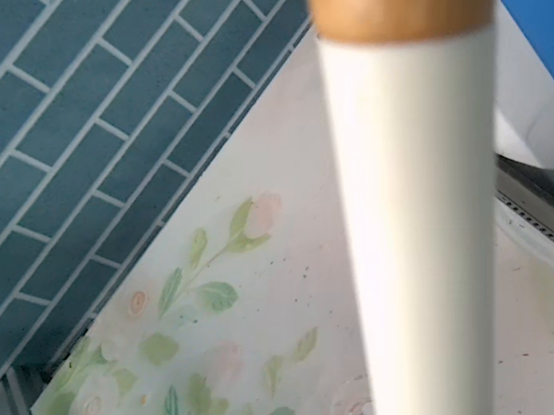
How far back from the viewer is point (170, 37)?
60.4 centimetres

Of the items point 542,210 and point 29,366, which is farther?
point 29,366

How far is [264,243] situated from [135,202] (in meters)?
0.21

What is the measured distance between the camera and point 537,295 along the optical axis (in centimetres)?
32.6

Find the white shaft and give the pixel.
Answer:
(410, 256)

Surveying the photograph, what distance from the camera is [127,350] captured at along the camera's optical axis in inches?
22.73

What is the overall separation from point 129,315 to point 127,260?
0.11 m

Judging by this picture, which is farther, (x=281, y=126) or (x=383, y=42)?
(x=281, y=126)

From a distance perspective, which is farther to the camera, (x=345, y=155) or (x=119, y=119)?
(x=119, y=119)

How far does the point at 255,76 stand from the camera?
0.67 meters

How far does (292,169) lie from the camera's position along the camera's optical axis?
0.53 m

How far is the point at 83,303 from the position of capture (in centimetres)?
69.4

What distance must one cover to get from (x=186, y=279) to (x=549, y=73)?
397mm

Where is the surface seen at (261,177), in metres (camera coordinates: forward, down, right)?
(0.552, -0.027, -0.009)

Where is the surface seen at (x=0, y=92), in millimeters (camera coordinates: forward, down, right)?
(562, -94, -230)

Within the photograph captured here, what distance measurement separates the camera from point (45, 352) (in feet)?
2.29

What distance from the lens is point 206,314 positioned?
52.5 centimetres
